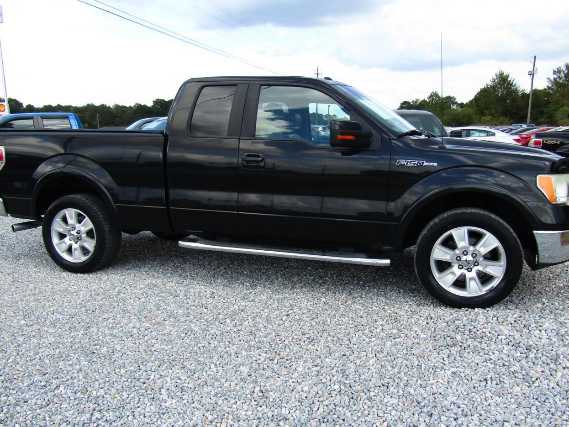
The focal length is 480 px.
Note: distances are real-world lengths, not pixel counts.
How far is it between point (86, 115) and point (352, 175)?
46.1 meters

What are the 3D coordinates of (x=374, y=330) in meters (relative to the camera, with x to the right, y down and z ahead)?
(0.67, 0.87, 3.59)

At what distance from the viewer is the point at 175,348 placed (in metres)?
3.35

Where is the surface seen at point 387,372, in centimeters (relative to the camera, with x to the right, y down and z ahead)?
(64, 99, 299)

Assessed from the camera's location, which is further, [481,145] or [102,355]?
[481,145]

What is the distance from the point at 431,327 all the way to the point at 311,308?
976 mm

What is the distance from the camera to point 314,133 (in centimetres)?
423

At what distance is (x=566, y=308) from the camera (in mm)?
3917

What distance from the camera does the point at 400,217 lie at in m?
3.96

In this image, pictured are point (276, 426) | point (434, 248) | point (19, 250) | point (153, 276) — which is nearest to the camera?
point (276, 426)

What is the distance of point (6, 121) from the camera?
471 inches

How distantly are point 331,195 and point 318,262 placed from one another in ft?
4.63

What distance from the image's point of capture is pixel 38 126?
12.0 m

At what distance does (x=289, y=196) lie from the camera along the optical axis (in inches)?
166

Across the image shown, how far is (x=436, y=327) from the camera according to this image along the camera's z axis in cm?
362

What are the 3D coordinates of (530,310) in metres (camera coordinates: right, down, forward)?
(2.00, 0.79, 3.88)

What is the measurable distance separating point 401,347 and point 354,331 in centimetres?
39

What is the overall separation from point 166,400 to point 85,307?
1738 mm

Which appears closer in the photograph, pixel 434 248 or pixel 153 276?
pixel 434 248

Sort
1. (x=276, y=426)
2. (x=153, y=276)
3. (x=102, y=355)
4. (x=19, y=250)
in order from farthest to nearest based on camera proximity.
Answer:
(x=19, y=250) → (x=153, y=276) → (x=102, y=355) → (x=276, y=426)

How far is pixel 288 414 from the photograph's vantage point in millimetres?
2582

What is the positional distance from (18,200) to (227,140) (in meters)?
2.43

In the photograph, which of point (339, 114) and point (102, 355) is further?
point (339, 114)
